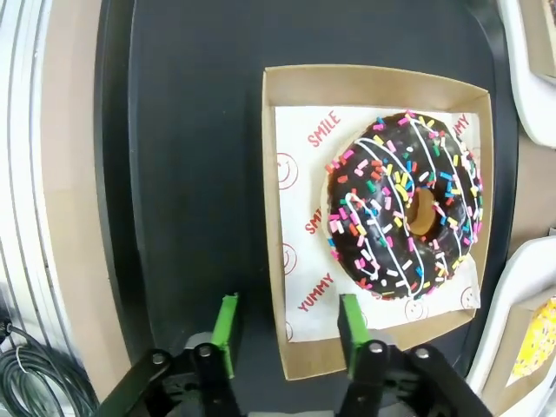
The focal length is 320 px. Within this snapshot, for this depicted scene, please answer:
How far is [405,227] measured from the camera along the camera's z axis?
128 millimetres

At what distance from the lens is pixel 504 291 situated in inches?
7.22

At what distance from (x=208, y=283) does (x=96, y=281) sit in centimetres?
6.0

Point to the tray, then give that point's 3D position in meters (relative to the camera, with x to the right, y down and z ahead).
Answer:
[192, 130], at (-0.036, -0.039, 0.134)

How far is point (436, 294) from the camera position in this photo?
0.16 metres

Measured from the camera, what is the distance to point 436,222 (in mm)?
135

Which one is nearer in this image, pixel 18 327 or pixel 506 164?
pixel 506 164

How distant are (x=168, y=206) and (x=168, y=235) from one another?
0.01 metres

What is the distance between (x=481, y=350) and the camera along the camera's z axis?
0.653ft

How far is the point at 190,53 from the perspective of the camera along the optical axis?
12.7cm

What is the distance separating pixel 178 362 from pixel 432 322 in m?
0.14

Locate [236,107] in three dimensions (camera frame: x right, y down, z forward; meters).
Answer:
(-0.016, -0.049, 0.134)

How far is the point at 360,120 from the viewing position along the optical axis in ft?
0.46

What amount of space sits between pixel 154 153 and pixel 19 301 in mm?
276

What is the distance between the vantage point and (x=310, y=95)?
129 mm

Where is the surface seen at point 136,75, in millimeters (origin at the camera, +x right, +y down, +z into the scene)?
(-62, -66, 126)

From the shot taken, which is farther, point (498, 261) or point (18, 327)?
point (18, 327)

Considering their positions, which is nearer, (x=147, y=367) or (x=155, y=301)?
(x=147, y=367)

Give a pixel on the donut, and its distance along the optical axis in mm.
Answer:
[404, 204], 125 mm
